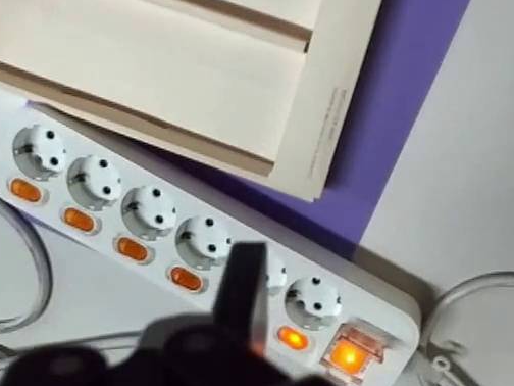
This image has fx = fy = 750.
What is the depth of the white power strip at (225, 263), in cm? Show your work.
Actual size ~ 31.0 cm
Edges: (6, 137), (404, 366)
Size in pixels = sqrt((404 - 6)**2 + (366 - 137)**2) = 459 px
Distance from the camera = focal length * actual size / size in pixels = 750 * 31.0 / 459 = 50.7 cm
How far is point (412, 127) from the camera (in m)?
0.50
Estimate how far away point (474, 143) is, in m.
0.50
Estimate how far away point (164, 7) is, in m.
0.50
